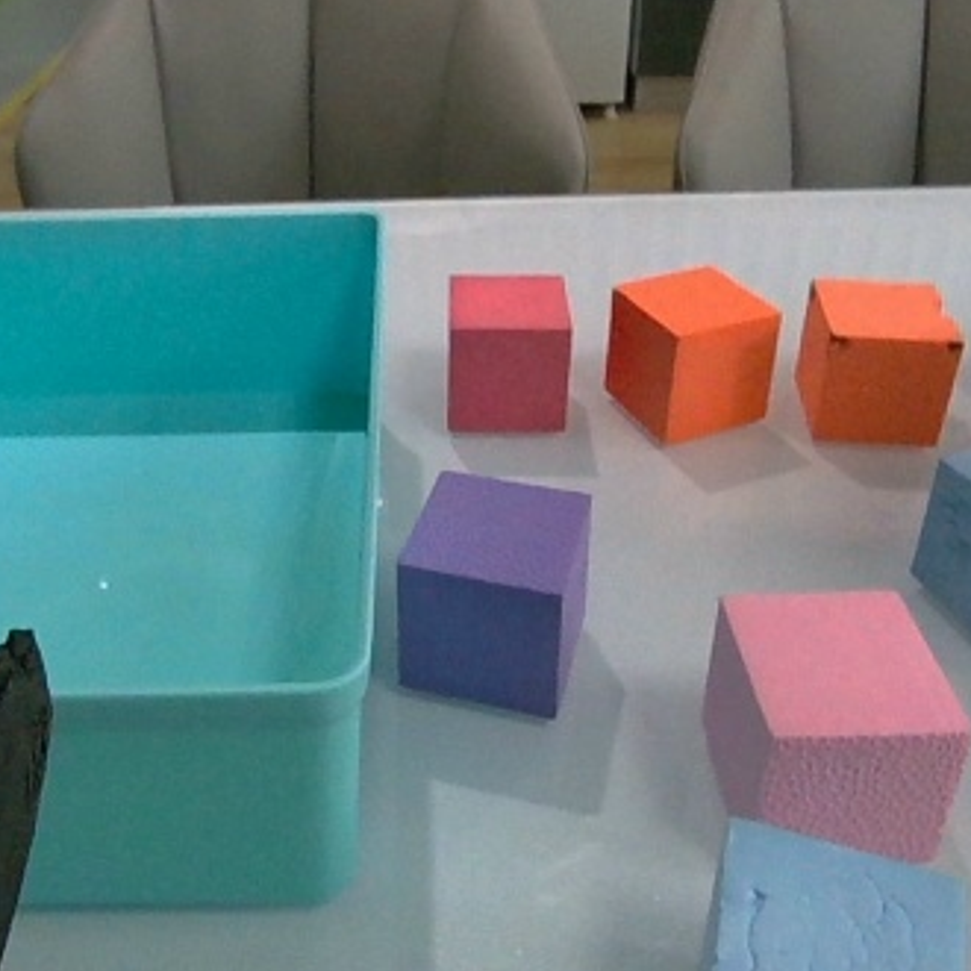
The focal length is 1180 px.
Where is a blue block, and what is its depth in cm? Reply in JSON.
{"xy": [837, 945], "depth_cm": 27.5}
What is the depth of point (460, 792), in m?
0.392
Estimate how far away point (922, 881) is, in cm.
28.9
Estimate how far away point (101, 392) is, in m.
0.614
